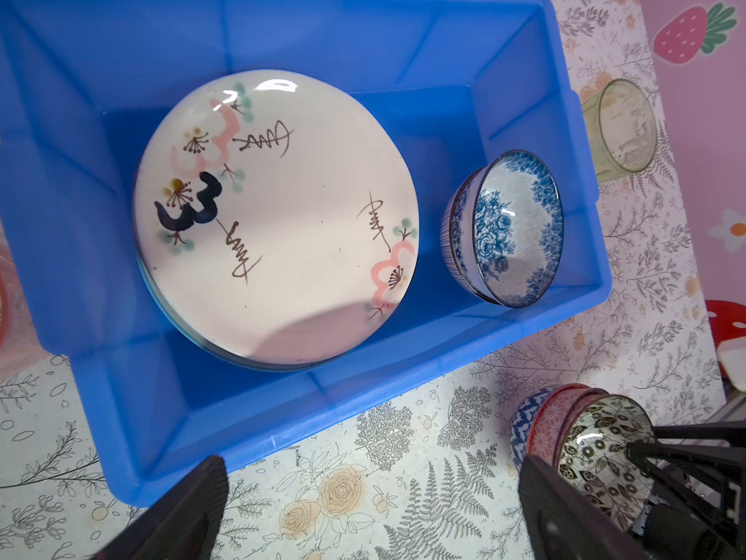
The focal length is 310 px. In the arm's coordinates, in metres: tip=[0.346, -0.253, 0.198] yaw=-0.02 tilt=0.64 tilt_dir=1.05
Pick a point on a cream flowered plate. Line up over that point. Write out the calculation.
Cream flowered plate: at (278, 213)
Spot straight below the gripper: (315, 397)
Offset right in the image: about -0.021 m
Offset up in the image: about 0.121 m
Image right, in the arm's axes = (cos(yaw), sin(yaw)) = (cos(-0.02), sin(-0.02)) = (1.000, -0.020)
Image up, in the arm's axes = (-sin(yaw), cos(yaw)) = (0.020, 1.000)
Move = offset right * image right + offset up * image up = -0.021 * (1.000, -0.020) + 0.121 * (0.020, 1.000) = (-0.019, 0.121) m
New position = tip + move = (0.346, -0.253) + (-0.019, 0.121) = (0.327, -0.132) m
Distance to move = sqrt((-0.019)^2 + 0.121^2) = 0.122 m
Already lined up (within 0.02 m)? 0.122 >= 0.02, so no
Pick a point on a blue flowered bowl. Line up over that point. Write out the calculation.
Blue flowered bowl: at (501, 228)
Spot straight below the gripper: (315, 397)
Offset right in the image: about 0.186 m
Offset up in the image: about 0.127 m
Image right, in the arm's axes = (cos(yaw), sin(yaw)) = (cos(-0.02), sin(-0.02)) = (1.000, -0.020)
Image up, in the arm's axes = (-sin(yaw), cos(yaw)) = (0.020, 1.000)
Move = offset right * image right + offset up * image up = 0.186 * (1.000, -0.020) + 0.127 * (0.020, 1.000) = (0.189, 0.123) m
New position = tip + move = (0.346, -0.253) + (0.189, 0.123) = (0.535, -0.130) m
Distance to move = sqrt(0.189^2 + 0.123^2) = 0.225 m
Already lined up (within 0.02 m)? 0.225 >= 0.02, so no
